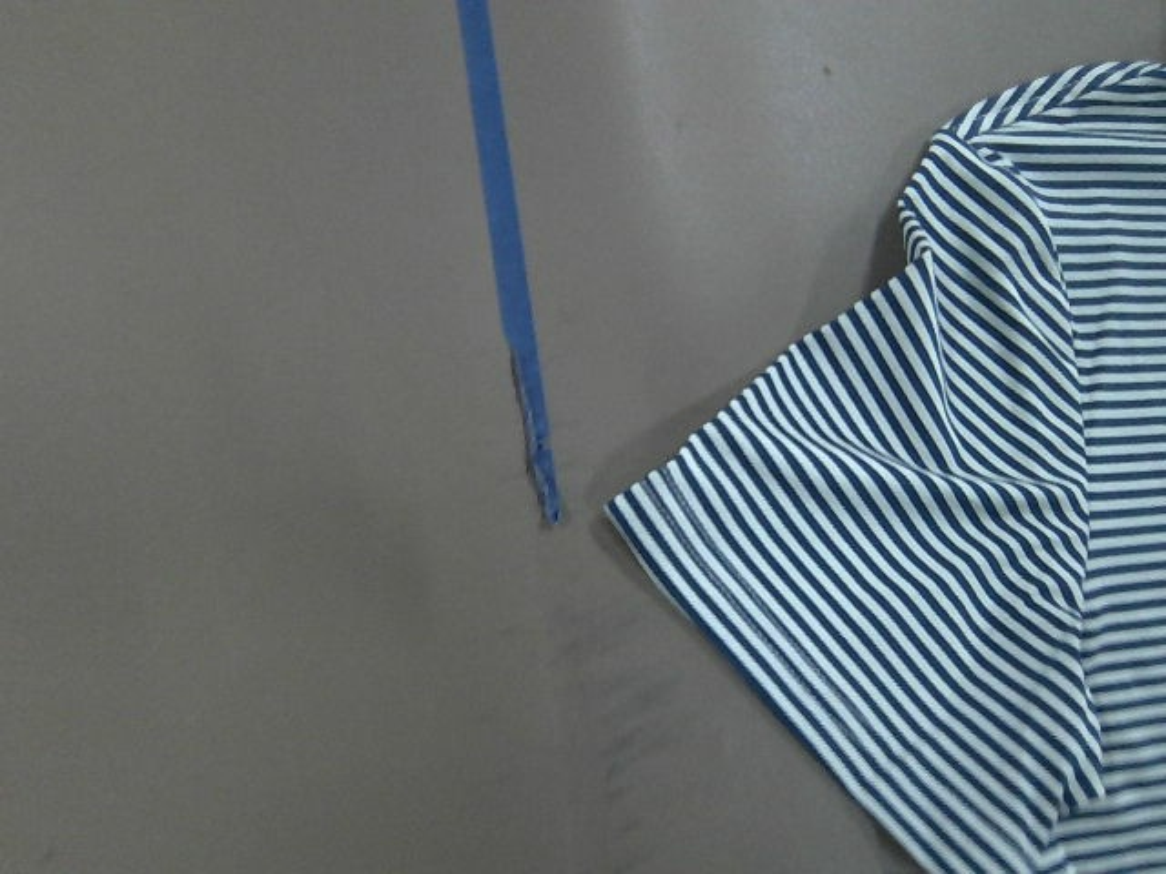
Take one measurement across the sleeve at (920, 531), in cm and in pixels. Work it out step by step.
True size ≈ 15.3 cm
Edges: (768, 366), (1096, 723)
Apparent size = √((1096 − 768)² + (723 − 366)²) = 485 px
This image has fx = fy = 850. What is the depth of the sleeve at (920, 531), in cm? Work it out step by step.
Depth = focal length × true size ÷ apparent size = 850 × 15.3 ÷ 485 = 26.8 cm
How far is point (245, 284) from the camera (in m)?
0.255
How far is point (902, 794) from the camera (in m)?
0.265
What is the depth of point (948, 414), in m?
0.286
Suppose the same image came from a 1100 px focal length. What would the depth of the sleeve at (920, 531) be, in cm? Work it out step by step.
Depth = focal length × true size ÷ apparent size = 1100 × 15.3 ÷ 485 = 34.7 cm
